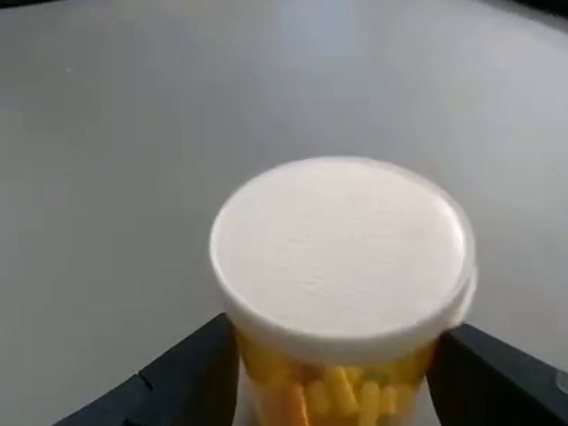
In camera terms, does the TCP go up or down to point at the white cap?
up
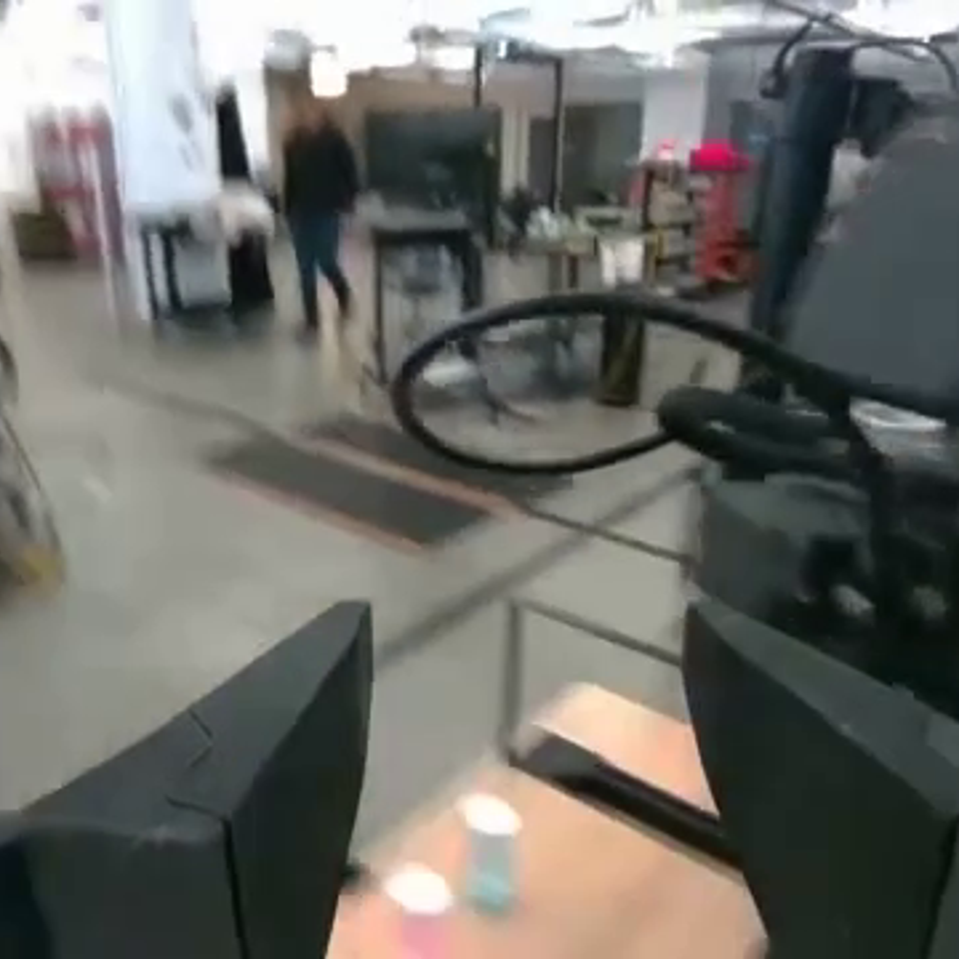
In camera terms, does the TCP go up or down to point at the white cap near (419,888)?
down
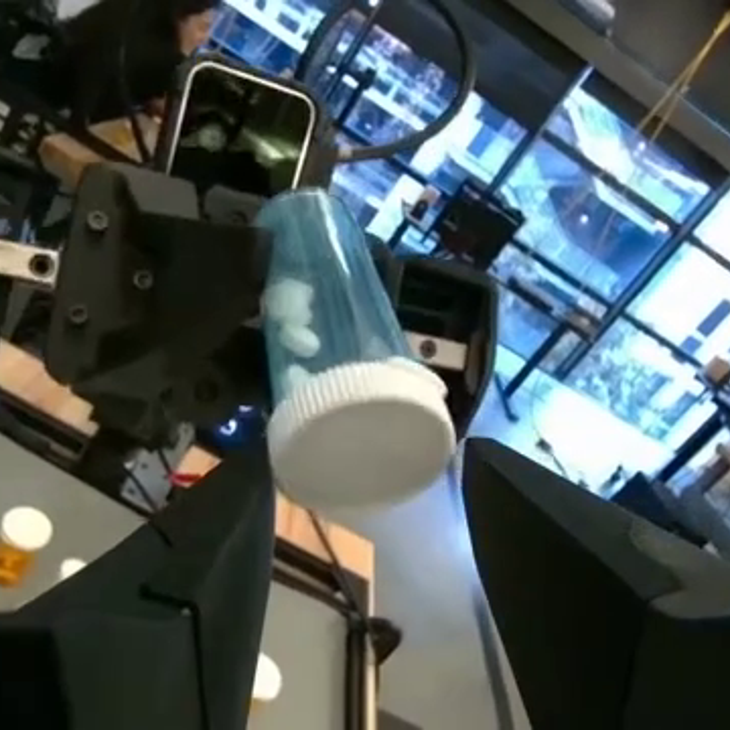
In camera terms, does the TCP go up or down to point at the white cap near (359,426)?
up
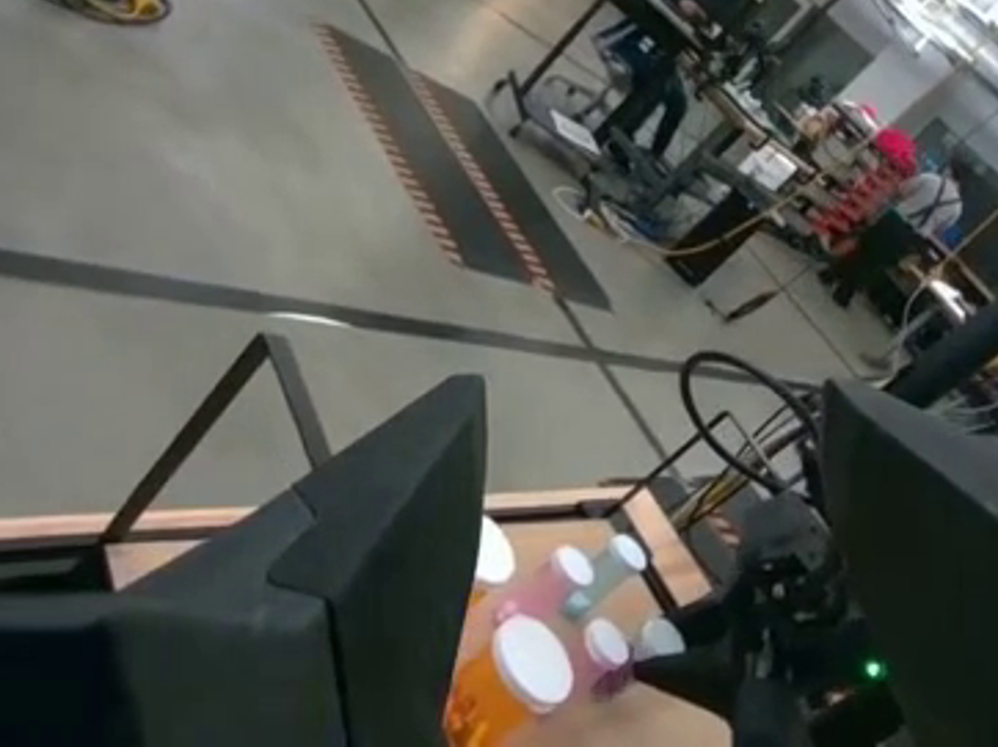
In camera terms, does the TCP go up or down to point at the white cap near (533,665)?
down
